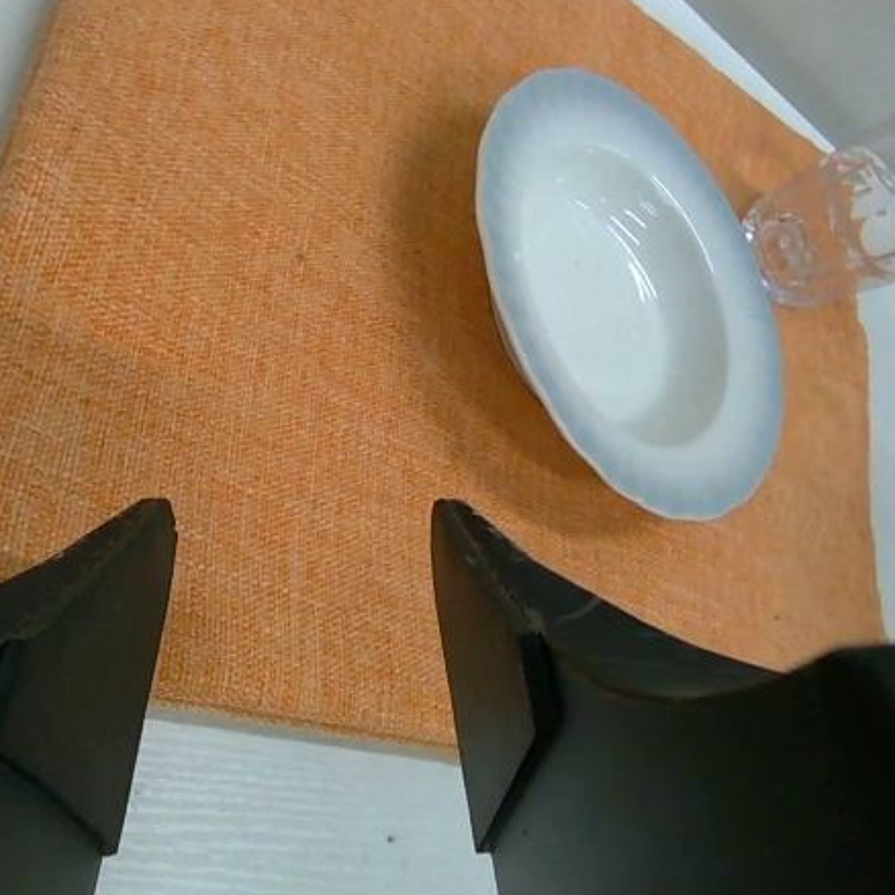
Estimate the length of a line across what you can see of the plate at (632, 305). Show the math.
Physical size: about 17.6 cm
Opposite edges: (529, 78), (726, 512)
Size in pixels = sqrt((726 - 529)^2 + (512 - 78)^2) = 477 px
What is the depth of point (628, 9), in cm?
40.3
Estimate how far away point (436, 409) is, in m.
0.271
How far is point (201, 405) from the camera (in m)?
0.218
